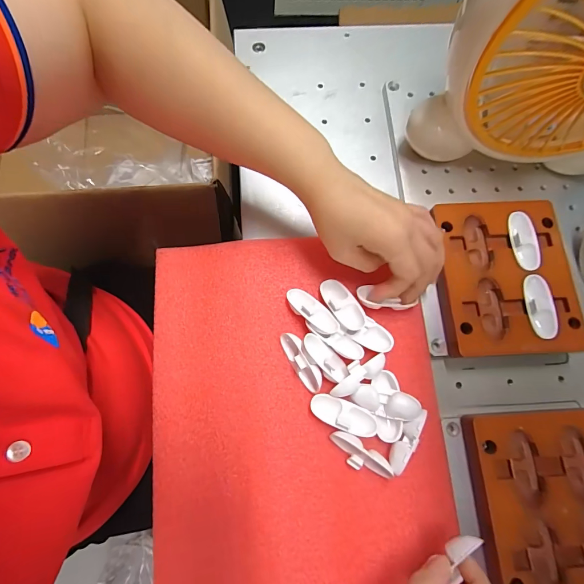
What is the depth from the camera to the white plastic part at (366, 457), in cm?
28.2
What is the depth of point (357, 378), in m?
0.284
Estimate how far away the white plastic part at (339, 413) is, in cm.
29.1
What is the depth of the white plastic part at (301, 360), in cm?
29.9
